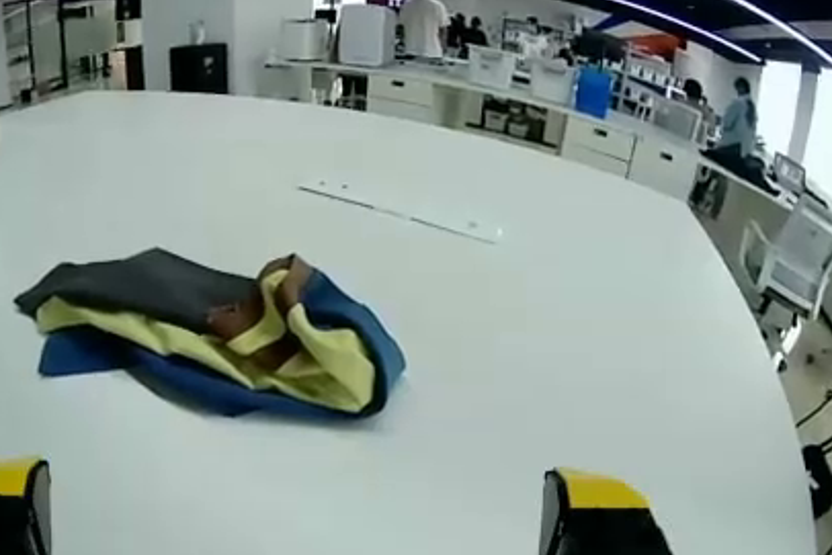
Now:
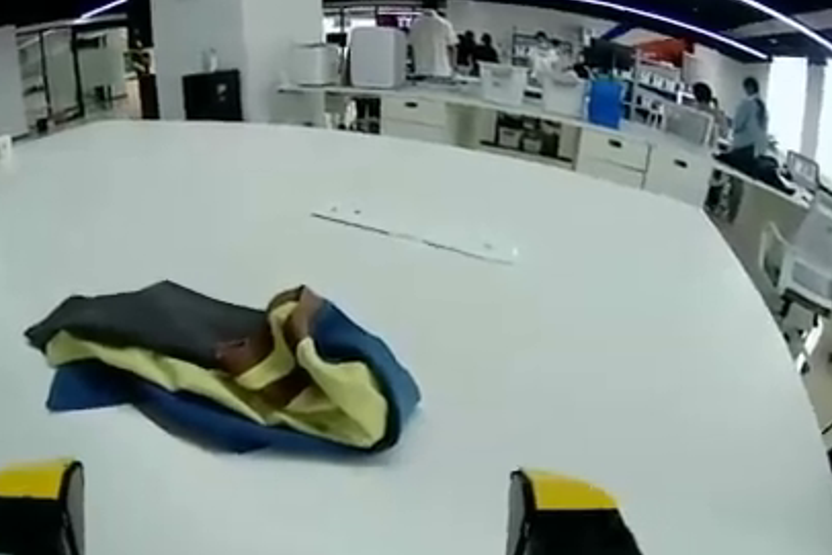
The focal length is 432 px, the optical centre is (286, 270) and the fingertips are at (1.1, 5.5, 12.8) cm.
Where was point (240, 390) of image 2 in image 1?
[232, 354]
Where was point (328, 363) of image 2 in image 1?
[319, 330]
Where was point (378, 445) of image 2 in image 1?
[365, 410]
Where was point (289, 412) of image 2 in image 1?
[280, 377]
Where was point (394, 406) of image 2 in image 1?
[381, 372]
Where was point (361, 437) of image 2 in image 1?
[349, 401]
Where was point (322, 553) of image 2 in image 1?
[312, 516]
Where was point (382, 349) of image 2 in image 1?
[370, 317]
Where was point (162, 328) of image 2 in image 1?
[154, 294]
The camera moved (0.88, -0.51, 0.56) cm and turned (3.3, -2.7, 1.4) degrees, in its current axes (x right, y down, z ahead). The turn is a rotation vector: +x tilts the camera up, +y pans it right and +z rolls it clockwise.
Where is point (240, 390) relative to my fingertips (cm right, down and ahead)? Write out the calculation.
Match in image 1: (232, 354)
Lens distortion: small
Corrected for the turn = (232, 354) rotated by (-3.3, 2.7, -1.4) degrees = (254, 381)
Shift in x = 254 − 240 = 14 px
Pixels from centre = 254 − 286 = -32 px
Depth = (focal length × move right − pixels from centre × move ahead) ÷ shift = (432 × 0.88 − (-32) × 0.56) ÷ 14 = (380.16 − (-17.92)) ÷ 14 = 398.08 ÷ 14 = 28.4 cm
Right of the camera ≈ -3.1 cm
Down from the camera ≈ 8.1 cm
From the fingertips = (right, down, depth) − fingertips = (-3.1, 8.1, 28.4) − (1.1, 5.5, 12.8) = (-4.2, 2.6, 15.6) cm
Between the fingers? no
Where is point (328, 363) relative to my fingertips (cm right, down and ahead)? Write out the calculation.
Match in image 1: (319, 330)
Lens distortion: too large to triangulate
Estimated depth ≈ 27.6 cm
Right of the camera ≈ 2.7 cm
Down from the camera ≈ 6.1 cm
From the fingertips = (right, down, depth) − fingertips = (2.7, 6.1, 27.6) − (1.1, 5.5, 12.8) = (1.6, 0.6, 14.8) cm
Between the fingers? no
